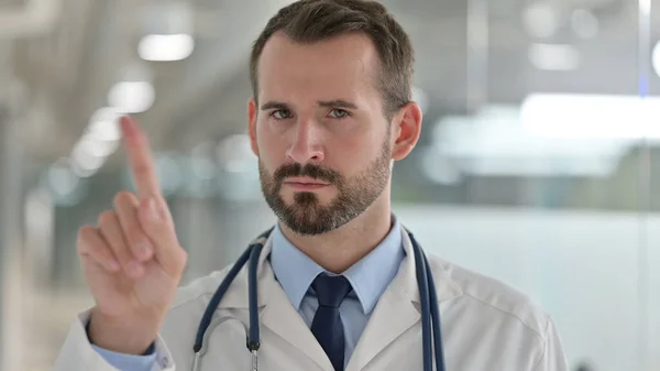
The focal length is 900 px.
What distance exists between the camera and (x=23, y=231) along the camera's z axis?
484 cm

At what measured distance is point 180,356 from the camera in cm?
152

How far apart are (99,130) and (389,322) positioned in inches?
122

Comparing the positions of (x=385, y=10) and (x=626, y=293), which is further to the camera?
(x=626, y=293)

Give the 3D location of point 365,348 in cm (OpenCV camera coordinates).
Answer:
(6, 27, 150)

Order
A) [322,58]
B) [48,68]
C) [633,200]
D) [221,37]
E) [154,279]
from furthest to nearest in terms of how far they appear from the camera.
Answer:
[48,68] > [221,37] > [633,200] > [322,58] > [154,279]

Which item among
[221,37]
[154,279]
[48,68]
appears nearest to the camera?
[154,279]

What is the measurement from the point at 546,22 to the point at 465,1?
1.03ft

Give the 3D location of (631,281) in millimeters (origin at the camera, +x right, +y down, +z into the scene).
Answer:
(909, 288, 2705)

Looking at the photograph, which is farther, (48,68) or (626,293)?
(48,68)

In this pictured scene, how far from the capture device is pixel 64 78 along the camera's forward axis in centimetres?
423

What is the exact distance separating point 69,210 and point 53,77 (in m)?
0.80

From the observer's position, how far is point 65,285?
4.84m

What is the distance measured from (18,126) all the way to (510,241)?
2663 millimetres

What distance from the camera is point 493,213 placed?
3068mm

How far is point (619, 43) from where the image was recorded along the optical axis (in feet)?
8.99

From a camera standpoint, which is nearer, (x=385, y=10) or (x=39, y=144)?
(x=385, y=10)

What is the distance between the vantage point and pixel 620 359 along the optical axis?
2756 mm

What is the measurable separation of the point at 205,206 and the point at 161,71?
0.65 metres

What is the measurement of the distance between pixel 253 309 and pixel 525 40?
6.01 ft

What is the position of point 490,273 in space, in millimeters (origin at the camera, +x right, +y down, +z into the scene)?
(541, 298, 3037)

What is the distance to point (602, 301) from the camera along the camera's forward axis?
2799 millimetres

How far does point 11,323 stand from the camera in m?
4.71
